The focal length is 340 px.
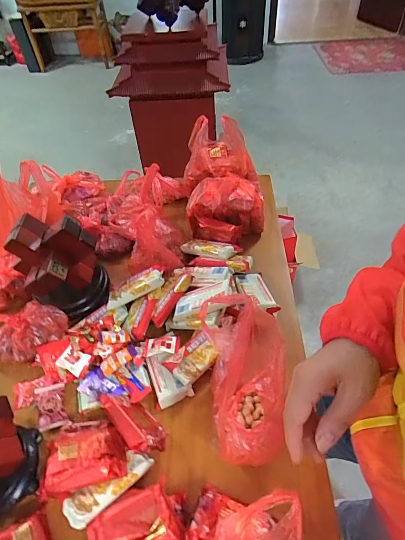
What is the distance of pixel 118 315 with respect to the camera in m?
0.736

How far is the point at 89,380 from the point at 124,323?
5.42 inches

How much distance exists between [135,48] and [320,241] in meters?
1.498

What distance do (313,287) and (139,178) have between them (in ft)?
3.649

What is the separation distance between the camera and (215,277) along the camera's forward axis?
74.1 centimetres

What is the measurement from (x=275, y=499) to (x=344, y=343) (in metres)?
0.176

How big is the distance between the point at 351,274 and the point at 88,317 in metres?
1.483

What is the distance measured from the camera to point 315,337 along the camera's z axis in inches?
60.51

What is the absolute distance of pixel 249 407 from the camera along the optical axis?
59.4 centimetres

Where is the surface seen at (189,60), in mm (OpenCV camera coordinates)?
(-51, -853, 1375)

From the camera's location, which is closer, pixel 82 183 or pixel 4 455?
pixel 4 455

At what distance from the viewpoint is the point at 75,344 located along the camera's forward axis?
657 millimetres

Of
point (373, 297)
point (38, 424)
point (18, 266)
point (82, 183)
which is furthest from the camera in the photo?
point (82, 183)

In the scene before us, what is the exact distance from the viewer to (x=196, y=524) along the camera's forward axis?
18.18 inches

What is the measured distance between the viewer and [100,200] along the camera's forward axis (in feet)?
3.241

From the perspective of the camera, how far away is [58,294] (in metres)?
0.826

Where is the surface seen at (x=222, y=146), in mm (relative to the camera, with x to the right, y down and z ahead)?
(59, -368, 1004)

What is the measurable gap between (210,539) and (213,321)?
333 mm

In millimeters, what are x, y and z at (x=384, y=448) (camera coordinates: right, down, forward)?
(213, 210, 396)

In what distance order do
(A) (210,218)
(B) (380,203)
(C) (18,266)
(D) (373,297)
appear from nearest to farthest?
(D) (373,297) < (C) (18,266) < (A) (210,218) < (B) (380,203)

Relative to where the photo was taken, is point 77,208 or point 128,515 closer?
point 128,515

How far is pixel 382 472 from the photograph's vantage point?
39.5cm

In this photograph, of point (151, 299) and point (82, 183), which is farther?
point (82, 183)
